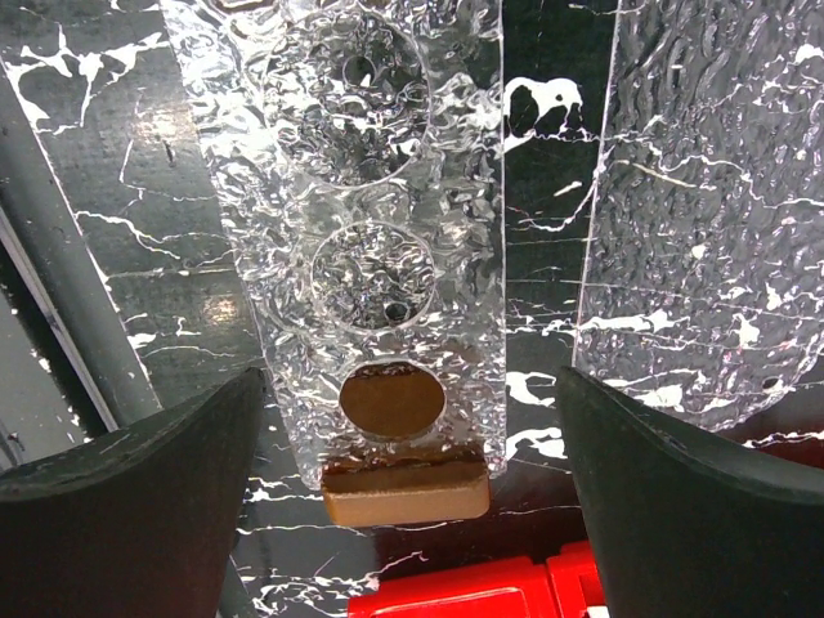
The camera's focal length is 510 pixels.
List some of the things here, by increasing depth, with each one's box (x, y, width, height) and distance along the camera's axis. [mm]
brown block: [322, 461, 169, 66], 172 mm
clear textured plastic sheet: [576, 0, 248, 430], 222 mm
red plastic case: [349, 542, 256, 76], 275 mm

